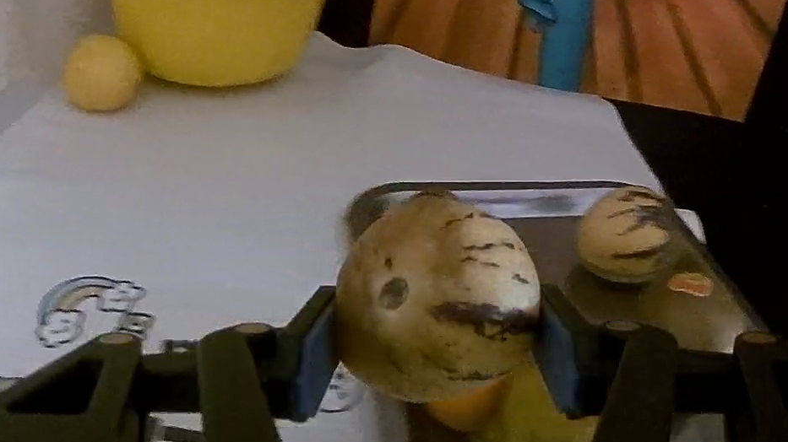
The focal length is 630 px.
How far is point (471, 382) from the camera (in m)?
0.132
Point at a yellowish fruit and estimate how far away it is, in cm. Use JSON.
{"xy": [104, 72], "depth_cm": 39.5}
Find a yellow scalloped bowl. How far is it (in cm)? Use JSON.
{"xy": [241, 34], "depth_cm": 43.5}
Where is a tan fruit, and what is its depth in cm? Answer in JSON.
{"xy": [437, 288], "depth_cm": 13.1}
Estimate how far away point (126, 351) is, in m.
0.092
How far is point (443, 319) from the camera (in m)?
0.128
